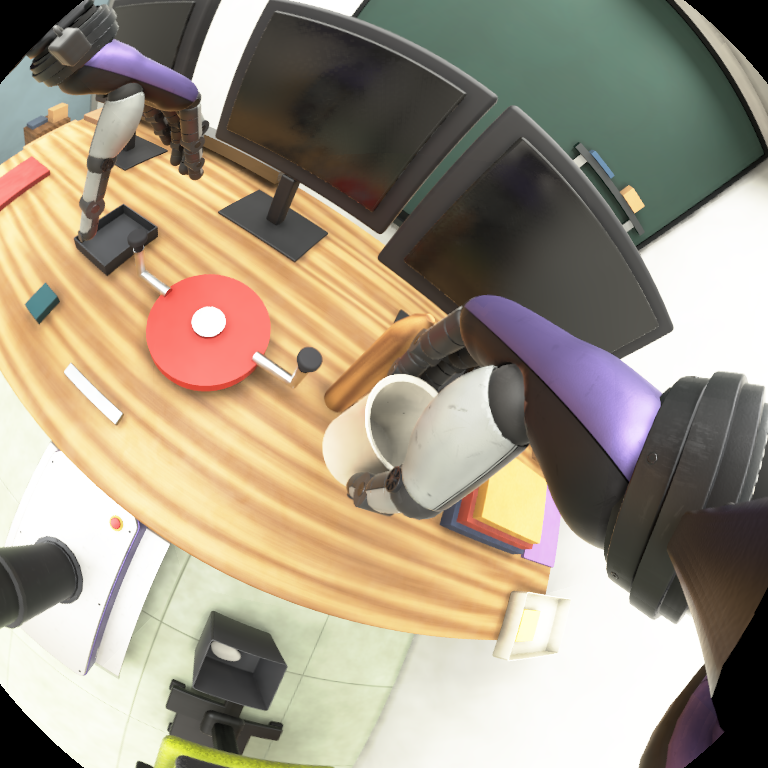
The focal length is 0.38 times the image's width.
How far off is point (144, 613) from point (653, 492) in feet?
4.394

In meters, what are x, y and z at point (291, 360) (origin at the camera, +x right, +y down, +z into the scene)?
(-0.163, -0.041, 0.499)

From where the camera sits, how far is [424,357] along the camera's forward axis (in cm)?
27.7

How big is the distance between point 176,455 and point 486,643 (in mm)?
1202

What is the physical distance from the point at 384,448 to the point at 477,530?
0.327 metres

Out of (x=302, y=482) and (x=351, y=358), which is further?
(x=351, y=358)

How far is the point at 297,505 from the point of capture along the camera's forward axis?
0.410 metres

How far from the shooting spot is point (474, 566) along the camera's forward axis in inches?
20.66

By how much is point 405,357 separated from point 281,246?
0.468m

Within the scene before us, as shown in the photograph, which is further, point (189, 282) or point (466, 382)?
point (189, 282)

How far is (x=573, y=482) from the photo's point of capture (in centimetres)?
7.9

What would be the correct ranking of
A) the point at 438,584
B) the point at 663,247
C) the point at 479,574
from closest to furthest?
1. the point at 438,584
2. the point at 479,574
3. the point at 663,247

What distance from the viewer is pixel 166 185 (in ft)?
1.540

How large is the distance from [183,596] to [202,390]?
943mm

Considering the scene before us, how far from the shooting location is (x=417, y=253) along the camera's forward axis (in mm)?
456

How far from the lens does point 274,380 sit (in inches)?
18.45

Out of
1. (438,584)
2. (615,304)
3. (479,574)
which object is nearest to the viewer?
(615,304)

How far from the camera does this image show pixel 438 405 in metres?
0.140

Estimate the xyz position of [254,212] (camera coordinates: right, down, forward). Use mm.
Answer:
(-309, -409, 571)

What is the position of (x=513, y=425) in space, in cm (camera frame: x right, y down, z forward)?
(5.5, 1.8, 11.6)

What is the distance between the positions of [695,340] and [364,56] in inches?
53.75

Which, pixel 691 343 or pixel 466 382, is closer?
pixel 466 382

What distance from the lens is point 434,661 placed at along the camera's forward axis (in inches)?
33.63
